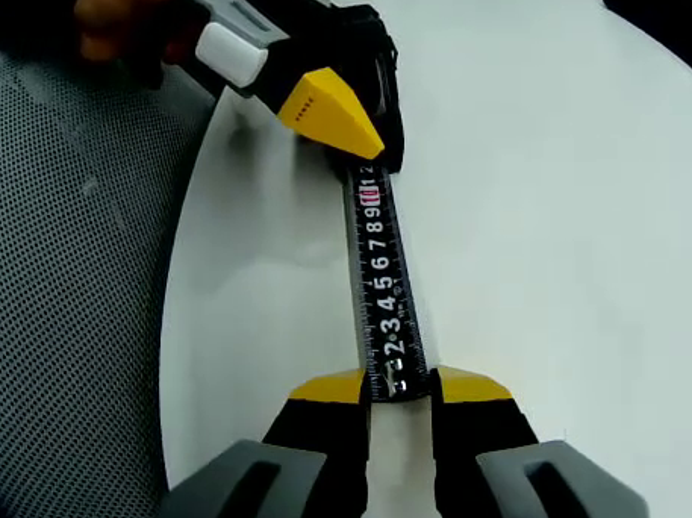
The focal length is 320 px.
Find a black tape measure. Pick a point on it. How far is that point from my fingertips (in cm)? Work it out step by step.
Where the fingertips would meet: pixel (400, 366), depth ≈ 12.5 cm
Black tape measure: pixel (397, 370), depth ≈ 11.4 cm
Forward = object depth − fingertip depth = 11.4 − 12.5 = -1.1 cm
Right of the fingertips ≈ -0.2 cm
Down from the fingertips ≈ -0.4 cm
Distance = √(forward² + right² + down²) = √((-1.1)² + (-0.2)² + (-0.4)²) = 1.2 cm
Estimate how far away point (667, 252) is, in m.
0.137
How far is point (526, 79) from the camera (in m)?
0.232
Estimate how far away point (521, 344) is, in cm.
12.6
